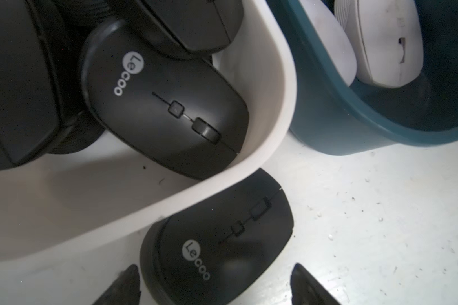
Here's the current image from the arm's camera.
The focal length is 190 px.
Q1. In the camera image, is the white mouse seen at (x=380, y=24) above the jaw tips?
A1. yes

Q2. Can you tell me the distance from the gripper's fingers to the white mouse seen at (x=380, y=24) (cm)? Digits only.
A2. 20.3

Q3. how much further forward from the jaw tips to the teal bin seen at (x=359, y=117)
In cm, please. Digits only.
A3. 2.1

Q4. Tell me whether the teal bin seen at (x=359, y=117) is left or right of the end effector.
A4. right

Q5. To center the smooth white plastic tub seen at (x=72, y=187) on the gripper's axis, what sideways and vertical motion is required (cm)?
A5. 9.3 left, then 2.0 up

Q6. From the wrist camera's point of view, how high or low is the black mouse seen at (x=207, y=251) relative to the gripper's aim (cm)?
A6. 0.7 up

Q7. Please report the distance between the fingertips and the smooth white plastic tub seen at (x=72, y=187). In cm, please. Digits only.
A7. 10.4

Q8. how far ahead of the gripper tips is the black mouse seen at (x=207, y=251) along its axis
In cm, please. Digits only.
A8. 0.6

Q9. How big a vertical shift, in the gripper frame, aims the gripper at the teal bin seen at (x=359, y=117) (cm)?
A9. 6.8 up

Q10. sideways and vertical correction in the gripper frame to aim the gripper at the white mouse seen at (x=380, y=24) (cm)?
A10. 12.7 right, then 11.3 up

